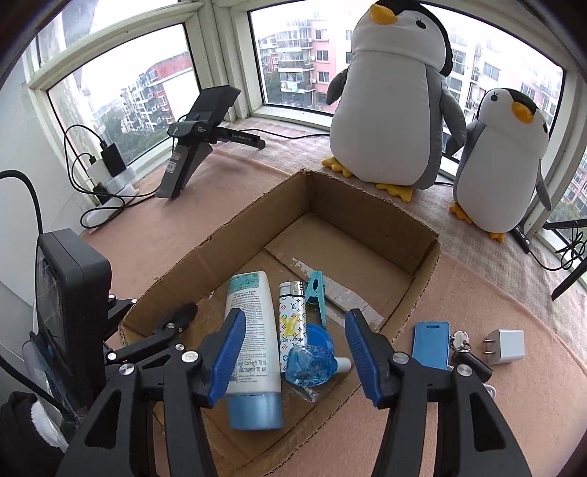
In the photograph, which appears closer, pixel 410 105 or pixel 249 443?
pixel 249 443

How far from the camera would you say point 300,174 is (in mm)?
237

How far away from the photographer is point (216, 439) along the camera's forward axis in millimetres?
142

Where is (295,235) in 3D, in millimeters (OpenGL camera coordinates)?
(1, 21, -259)

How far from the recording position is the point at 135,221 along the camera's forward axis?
0.323m

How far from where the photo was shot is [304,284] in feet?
0.739

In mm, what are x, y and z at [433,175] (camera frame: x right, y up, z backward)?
(198, 111, -264)

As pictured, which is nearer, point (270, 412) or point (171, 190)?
point (270, 412)

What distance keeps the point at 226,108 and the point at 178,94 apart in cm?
26.3

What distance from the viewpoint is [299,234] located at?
0.855 feet

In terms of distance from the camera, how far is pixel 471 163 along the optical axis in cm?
20.9

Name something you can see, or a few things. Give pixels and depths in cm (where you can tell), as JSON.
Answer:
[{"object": "tripod leg", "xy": [568, 280]}, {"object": "patterned lighter", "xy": [292, 319], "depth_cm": 18.1}, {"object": "small blue bottle", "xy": [311, 363], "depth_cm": 15.8}, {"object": "blue case", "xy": [431, 344], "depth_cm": 16.8}, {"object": "white charger", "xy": [507, 346]}, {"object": "teal clip", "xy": [317, 293], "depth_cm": 20.3}]

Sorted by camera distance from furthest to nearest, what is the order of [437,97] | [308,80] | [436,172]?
[308,80] → [436,172] → [437,97]

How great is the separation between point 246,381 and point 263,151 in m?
0.386

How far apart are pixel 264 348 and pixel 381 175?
0.874 feet

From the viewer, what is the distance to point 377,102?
222 millimetres

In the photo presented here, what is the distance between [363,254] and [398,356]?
0.174 metres

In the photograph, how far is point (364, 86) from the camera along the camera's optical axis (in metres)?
0.218
